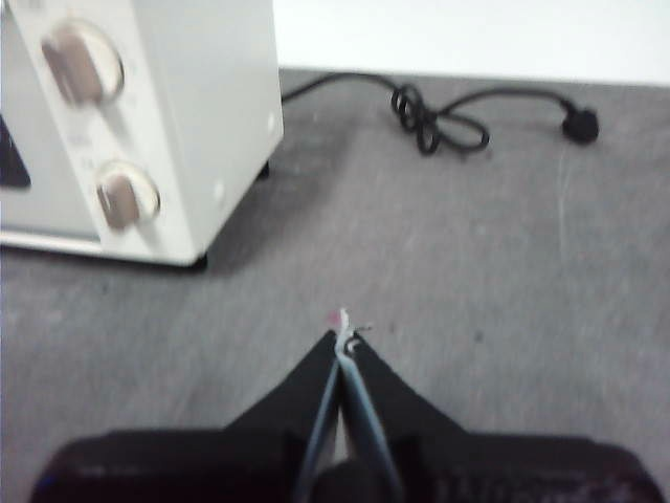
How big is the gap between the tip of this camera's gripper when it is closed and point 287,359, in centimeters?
15.1

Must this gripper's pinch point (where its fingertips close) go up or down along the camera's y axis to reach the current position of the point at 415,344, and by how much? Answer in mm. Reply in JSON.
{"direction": "down", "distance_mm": 31}

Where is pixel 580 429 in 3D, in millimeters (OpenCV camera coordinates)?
(121, 91, 242)

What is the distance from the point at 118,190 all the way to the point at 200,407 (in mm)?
125

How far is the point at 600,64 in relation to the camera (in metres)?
0.673

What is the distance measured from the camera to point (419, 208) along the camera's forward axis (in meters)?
0.410

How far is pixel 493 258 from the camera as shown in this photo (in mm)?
353

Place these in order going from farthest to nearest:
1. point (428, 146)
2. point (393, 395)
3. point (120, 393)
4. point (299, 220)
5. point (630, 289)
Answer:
1. point (428, 146)
2. point (299, 220)
3. point (630, 289)
4. point (120, 393)
5. point (393, 395)

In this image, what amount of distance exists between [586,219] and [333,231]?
0.210 meters

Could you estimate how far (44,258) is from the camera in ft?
1.151

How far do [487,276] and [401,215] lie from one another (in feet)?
0.315

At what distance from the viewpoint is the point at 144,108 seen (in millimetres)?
239

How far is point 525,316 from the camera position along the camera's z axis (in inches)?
12.00

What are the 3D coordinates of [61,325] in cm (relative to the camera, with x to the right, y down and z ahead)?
(-17.7, 4.7, 29.7)

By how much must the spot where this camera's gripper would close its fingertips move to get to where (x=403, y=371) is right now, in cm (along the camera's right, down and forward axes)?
(3.4, 4.4, 13.6)

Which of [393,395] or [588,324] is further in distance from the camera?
[588,324]

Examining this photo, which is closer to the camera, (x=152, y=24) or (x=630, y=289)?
(x=152, y=24)

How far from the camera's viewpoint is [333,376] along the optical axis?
10.5cm

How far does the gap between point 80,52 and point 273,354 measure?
0.184 metres

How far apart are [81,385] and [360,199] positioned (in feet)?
0.839

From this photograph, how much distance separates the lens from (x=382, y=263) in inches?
13.70

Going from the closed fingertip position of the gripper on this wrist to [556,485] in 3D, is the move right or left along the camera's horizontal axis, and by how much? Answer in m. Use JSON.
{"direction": "right", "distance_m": 0.024}

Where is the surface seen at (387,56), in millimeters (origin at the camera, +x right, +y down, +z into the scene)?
(67, -291, 711)

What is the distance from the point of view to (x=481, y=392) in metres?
0.259

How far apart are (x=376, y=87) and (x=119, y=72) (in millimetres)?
477

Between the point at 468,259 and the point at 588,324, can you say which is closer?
the point at 588,324

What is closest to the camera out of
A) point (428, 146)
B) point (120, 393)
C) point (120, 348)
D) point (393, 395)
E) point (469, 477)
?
point (469, 477)
